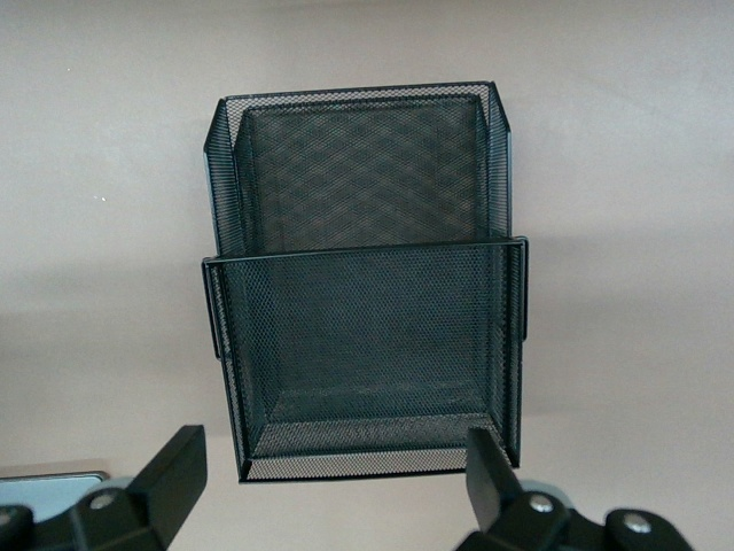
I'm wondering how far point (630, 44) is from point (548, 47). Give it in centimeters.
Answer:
Roughly 8.3 cm in a straight line.
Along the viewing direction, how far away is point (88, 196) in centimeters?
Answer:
That's 48.3 cm.
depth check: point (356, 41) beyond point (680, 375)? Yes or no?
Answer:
No
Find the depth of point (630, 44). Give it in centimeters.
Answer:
Somewhere near 44.8 cm.
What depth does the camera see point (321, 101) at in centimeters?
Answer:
Close to 45.1 cm.
